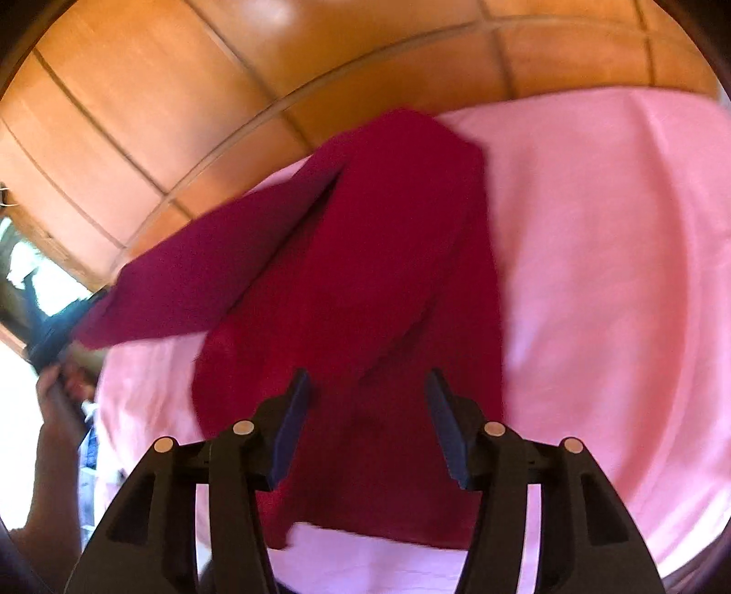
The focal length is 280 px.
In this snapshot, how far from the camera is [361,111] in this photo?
0.42 meters

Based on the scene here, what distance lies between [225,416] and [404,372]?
183 mm

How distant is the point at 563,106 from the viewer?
0.26 metres

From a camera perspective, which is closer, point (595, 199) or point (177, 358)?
point (595, 199)

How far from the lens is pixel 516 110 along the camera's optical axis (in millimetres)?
301

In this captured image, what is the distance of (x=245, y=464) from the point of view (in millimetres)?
63

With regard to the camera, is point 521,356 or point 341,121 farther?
point 341,121

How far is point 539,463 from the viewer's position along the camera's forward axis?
2.44 inches

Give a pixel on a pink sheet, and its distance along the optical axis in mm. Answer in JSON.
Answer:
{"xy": [594, 229], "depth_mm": 167}

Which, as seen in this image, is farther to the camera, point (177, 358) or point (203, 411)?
point (177, 358)

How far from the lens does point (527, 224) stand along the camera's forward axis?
205mm

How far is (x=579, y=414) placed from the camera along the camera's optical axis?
0.12m

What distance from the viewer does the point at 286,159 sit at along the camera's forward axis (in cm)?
49.9

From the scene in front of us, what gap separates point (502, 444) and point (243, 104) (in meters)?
0.57

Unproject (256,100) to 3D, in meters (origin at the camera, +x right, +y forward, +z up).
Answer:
(-0.192, 0.380, 0.358)

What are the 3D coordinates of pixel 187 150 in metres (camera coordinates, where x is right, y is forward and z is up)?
(-0.371, 0.440, 0.316)

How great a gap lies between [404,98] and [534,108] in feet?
0.72

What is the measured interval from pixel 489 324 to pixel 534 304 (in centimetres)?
3.8
